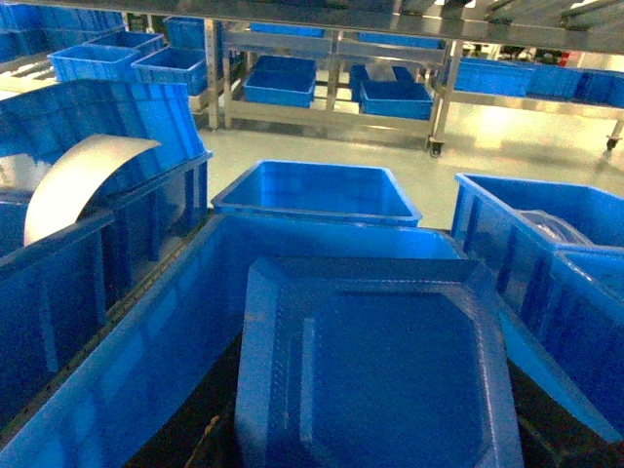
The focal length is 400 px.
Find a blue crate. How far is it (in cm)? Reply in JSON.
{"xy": [347, 194], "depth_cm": 96.4}
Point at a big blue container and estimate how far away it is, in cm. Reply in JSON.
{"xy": [373, 360], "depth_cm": 6.5}
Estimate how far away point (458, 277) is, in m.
0.070
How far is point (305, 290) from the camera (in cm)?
6.6
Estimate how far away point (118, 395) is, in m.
0.258
